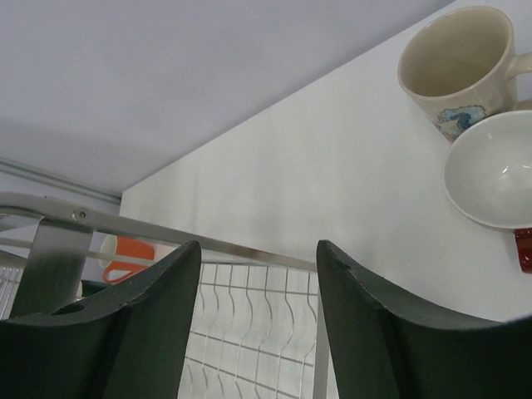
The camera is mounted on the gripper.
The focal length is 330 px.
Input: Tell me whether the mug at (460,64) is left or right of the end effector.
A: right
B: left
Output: A
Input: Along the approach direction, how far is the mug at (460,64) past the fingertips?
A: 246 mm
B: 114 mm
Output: A
